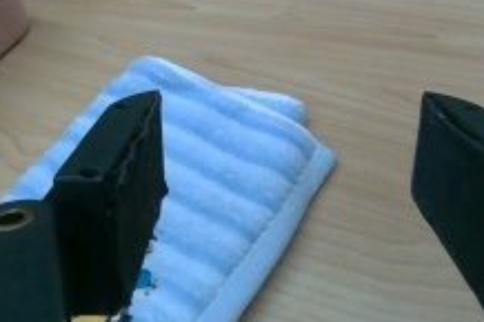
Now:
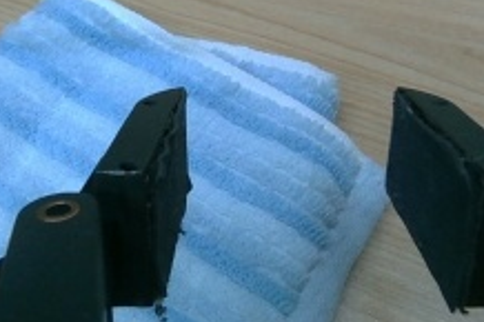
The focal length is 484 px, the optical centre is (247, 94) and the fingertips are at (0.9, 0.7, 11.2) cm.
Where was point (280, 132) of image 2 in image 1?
[271, 128]
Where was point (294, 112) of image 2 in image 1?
[278, 118]
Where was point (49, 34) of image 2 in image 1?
[139, 83]
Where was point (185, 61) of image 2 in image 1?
[217, 94]
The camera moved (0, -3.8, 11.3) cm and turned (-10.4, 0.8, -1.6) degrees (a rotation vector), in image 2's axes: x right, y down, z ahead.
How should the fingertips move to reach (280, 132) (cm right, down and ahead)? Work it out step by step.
Match in image 1: (271, 128)
Lens distortion: small
With the camera's turn undone = (271, 128) rotated by (10.4, -0.8, 1.6) degrees = (265, 40)
Parallax in y = 40 - 132 = -92 px
Pixels from centre = 40 - 94 = -54 px
Depth = (focal length · move down - pixels from centre · move ahead) / parallax = (484 · (-3.8) - (-54) · 11.3) / (-92) = (-1839.2 - (-610.2)) / (-92) = -1229 / (-92) = 13.4 cm
Right of the camera = (x - centre x) · depth / focal length = (280 - 247) · 13.4 / 484 = 0.9 cm
Down from the camera = (y - centre y) · depth / focal length = (132 - 94) · 13.4 / 484 = 1.1 cm
Offset = (right, down, depth) - fingertips = (0.9, 1.1, 13.4) - (0.9, 0.7, 11.2) = (0.0, 0.4, 2.2) cm
Between the fingers? no
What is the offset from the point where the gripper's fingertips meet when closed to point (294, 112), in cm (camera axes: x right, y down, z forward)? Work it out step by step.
Match in image 1: (278, 118)
Lens distortion: small
With the camera's turn undone = (278, 118) rotated by (10.4, -0.8, 1.6) degrees = (272, 31)
Parallax in y = 31 - 112 = -81 px
Pixels from centre = 31 - 94 = -63 px
Depth = (focal length · move down - pixels from centre · move ahead) / parallax = (484 · (-3.8) - (-63) · 11.3) / (-81) = (-1839.2 - (-711.9)) / (-81) = -1127.3 / (-81) = 13.9 cm
Right of the camera = (x - centre x) · depth / focal length = (294 - 247) · 13.9 / 484 = 1.3 cm
Down from the camera = (y - centre y) · depth / focal length = (112 - 94) · 13.9 / 484 = 0.5 cm
Offset = (right, down, depth) - fingertips = (1.3, 0.5, 13.9) - (0.9, 0.7, 11.2) = (0.4, -0.2, 2.7) cm
Between the fingers? no
